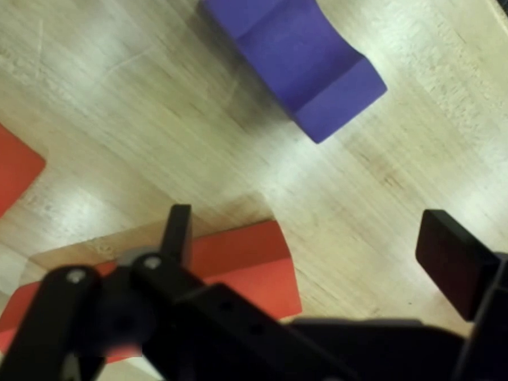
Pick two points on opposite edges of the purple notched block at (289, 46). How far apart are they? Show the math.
Real span ≈ 3.7 cm
Edge pixels: (257, 73), (325, 18)
Apparent span = √((325 − 257)² + (73 − 18)²) = 87 px
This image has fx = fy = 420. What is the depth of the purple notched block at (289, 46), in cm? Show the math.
Distance from the camera = focal length × real span / apparent span = 420 × 3.7 / 87 = 17.9 cm
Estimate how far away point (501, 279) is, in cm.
10.8
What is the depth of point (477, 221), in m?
0.249
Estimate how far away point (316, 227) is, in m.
0.238
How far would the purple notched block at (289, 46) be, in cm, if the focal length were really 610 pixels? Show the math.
Distance from the camera = focal length × real span / apparent span = 610 × 3.7 / 87 = 25.9 cm
